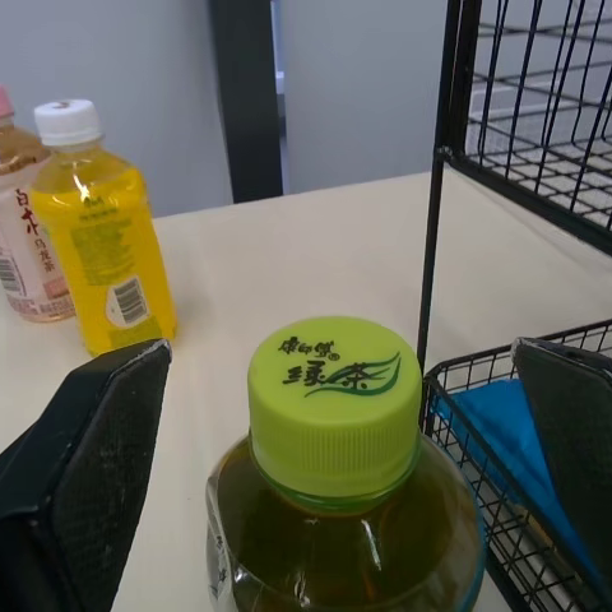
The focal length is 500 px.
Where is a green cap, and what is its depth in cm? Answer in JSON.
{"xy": [334, 381], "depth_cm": 7.8}
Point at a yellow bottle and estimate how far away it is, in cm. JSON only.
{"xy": [88, 194], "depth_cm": 25.6}
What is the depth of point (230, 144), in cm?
62.9
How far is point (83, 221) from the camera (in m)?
0.258
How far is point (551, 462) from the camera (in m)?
0.090
